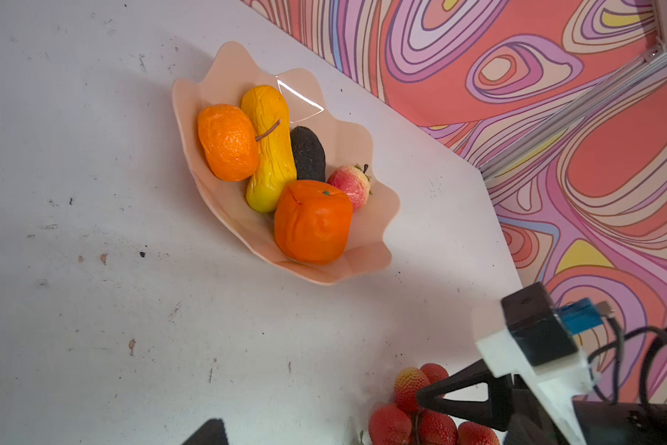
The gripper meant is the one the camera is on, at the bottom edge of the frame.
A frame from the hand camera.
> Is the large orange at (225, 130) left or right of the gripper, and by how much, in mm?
Left by 108 mm
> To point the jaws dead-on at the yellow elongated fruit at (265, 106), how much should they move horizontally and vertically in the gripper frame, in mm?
Left by 90 mm; up by 79 mm
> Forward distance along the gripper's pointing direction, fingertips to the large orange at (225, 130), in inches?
8.4 in
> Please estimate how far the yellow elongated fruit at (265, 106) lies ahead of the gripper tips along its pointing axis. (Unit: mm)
273 mm
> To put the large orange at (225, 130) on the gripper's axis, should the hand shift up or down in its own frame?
Up
